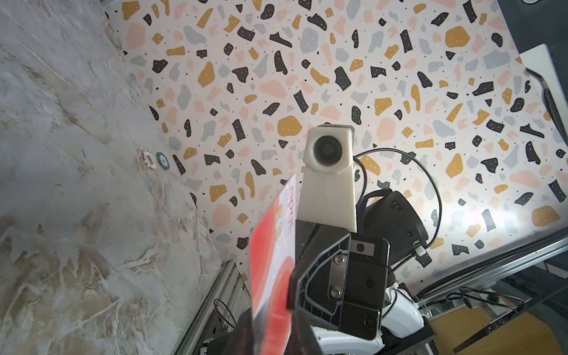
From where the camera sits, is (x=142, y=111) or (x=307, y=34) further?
(x=307, y=34)

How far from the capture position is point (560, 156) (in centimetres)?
71.8

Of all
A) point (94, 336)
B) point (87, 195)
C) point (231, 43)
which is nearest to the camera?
point (94, 336)

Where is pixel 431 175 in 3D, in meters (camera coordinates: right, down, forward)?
(0.398, -0.004, 0.724)

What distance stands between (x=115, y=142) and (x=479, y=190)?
864 mm

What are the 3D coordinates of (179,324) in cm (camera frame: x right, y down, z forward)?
(-15.8, 20.8, 38.5)

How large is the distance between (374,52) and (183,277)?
68.1cm

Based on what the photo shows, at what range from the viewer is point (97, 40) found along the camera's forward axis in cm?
50.8

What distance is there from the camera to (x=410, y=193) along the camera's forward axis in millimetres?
728

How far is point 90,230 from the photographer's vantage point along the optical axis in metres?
0.299

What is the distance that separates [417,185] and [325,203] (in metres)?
0.614

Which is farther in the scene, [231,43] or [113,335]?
[231,43]

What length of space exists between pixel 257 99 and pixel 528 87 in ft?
2.359

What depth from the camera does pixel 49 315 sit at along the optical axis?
22.0cm

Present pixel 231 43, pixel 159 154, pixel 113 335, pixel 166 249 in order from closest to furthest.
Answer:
pixel 113 335 < pixel 166 249 < pixel 159 154 < pixel 231 43

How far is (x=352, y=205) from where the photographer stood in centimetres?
20.5

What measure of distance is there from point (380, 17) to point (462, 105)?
309mm

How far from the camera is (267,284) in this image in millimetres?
96

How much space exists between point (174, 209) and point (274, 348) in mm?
469

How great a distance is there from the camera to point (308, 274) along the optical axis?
14.5cm

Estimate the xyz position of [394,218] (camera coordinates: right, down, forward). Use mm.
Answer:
(111, 39, 267)

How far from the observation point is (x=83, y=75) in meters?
0.411

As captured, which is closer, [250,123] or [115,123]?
[115,123]
